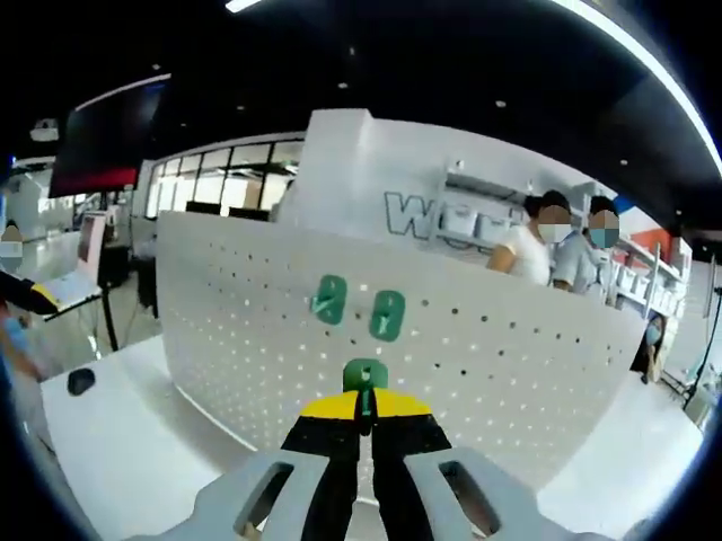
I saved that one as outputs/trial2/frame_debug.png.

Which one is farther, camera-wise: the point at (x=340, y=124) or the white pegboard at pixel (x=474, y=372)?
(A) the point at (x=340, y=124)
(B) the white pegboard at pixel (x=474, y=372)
(A) the point at (x=340, y=124)
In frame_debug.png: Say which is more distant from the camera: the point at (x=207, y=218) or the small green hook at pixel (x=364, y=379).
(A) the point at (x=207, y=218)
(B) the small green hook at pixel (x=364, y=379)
(A) the point at (x=207, y=218)
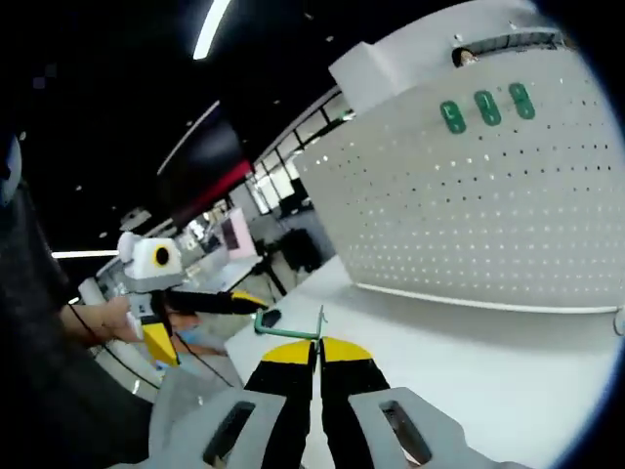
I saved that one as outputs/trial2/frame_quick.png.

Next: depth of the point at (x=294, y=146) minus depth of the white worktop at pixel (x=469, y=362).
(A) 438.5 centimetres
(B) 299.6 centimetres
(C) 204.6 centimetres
(A) 438.5 centimetres
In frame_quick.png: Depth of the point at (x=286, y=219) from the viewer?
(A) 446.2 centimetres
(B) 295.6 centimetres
(B) 295.6 centimetres
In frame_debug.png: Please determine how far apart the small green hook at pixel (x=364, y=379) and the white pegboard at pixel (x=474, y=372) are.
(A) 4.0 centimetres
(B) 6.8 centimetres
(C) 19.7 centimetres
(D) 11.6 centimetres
(D) 11.6 centimetres
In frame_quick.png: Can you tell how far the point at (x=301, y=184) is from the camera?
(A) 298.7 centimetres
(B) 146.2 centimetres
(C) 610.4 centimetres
(A) 298.7 centimetres
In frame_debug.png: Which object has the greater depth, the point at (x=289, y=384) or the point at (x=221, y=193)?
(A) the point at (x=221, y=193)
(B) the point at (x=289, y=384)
(A) the point at (x=221, y=193)
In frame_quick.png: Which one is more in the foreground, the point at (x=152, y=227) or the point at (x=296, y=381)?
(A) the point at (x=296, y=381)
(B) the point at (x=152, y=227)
(A) the point at (x=296, y=381)
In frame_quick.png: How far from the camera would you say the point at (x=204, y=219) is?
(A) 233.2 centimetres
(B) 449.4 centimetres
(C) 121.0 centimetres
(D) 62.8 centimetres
(B) 449.4 centimetres
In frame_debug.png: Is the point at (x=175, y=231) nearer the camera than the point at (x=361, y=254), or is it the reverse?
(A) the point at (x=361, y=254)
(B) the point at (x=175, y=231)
(A) the point at (x=361, y=254)
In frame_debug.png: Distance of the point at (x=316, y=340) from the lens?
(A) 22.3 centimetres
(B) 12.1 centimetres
(A) 22.3 centimetres
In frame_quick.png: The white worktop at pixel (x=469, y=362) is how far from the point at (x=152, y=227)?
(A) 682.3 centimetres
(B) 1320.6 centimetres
(A) 682.3 centimetres
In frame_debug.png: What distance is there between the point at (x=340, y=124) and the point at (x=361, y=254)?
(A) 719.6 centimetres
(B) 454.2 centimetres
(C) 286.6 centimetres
(C) 286.6 centimetres
